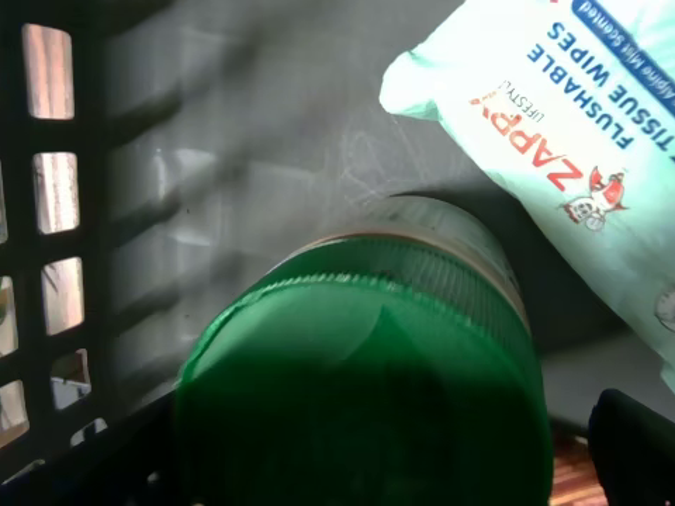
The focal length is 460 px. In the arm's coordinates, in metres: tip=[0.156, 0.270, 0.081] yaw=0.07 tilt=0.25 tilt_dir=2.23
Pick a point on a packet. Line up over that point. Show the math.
Packet: pixel (640, 111)
Spot straight below the gripper: (388, 415)
Offset right in the picture: about 0.054 m
Offset up in the picture: about 0.062 m
Picture right, in the arm's axes = (cos(yaw), sin(yaw)) = (cos(0.07), sin(0.07)) = (0.998, 0.070)
Picture up, in the arm's axes = (-sin(yaw), cos(yaw)) = (-0.070, 0.998)
Move = offset right * picture right + offset up * picture up = 0.054 * (0.998, 0.070) + 0.062 * (-0.070, 0.998) = (0.050, 0.066) m
Goal = tip + move = (0.156, 0.270) + (0.050, 0.066) = (0.206, 0.336) m
Distance to move = sqrt(0.050^2 + 0.066^2) = 0.083 m
Lined up before the move (within 0.02 m)? 0.083 >= 0.02, so no
